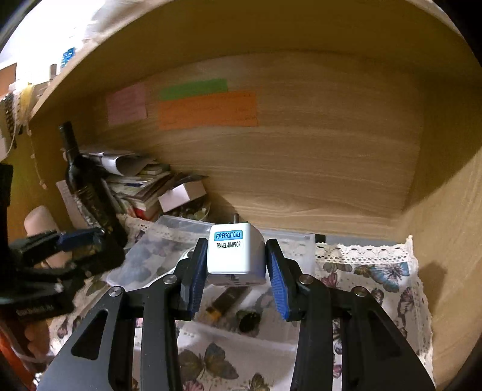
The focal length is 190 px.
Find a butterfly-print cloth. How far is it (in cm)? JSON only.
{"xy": [376, 276], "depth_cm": 22.8}
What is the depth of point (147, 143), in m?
0.383
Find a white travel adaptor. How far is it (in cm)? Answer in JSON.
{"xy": [233, 255], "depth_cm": 9.6}
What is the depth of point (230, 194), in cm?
38.9
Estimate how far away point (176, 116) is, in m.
0.329
